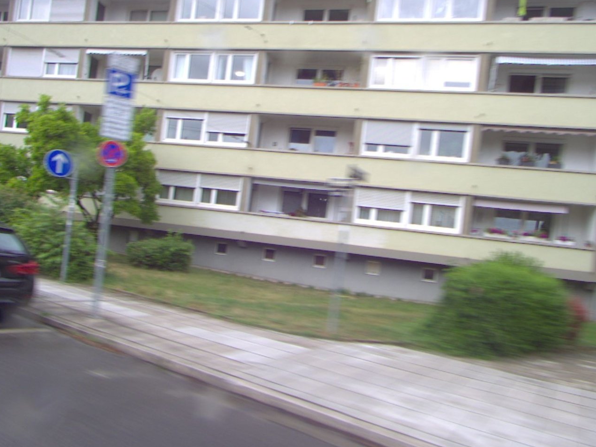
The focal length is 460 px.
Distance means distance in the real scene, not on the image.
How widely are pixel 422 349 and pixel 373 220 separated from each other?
37.9ft

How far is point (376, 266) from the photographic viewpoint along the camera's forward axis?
1974cm

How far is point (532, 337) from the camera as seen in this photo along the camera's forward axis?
8.68 meters

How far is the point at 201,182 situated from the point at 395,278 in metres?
9.67

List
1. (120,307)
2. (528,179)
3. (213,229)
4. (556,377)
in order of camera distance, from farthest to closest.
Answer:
(213,229)
(528,179)
(120,307)
(556,377)

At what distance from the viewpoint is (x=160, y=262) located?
16.3m

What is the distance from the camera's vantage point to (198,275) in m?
16.9

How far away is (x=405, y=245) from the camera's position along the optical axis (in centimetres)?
1863

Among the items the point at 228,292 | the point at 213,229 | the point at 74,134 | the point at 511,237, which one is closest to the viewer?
the point at 228,292

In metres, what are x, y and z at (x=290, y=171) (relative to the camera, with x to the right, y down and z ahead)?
(-0.33, -2.17, 20.16)

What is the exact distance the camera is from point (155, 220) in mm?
18211

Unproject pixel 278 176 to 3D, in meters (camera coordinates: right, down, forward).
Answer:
(-0.86, -1.94, 20.30)

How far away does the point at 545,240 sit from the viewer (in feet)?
56.6

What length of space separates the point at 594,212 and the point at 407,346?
1375cm

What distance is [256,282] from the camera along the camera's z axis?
58.7ft

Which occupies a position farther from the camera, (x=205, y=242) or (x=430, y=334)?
(x=205, y=242)

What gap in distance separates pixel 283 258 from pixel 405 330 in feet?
40.2

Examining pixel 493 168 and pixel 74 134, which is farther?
pixel 493 168

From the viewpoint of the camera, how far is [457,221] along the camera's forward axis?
60.1 feet

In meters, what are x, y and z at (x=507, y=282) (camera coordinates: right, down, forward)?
(3.86, 1.04, 8.37)

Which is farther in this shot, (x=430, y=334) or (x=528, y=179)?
(x=528, y=179)

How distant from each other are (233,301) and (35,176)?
31.7 feet

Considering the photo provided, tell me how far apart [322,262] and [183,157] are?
7950 mm
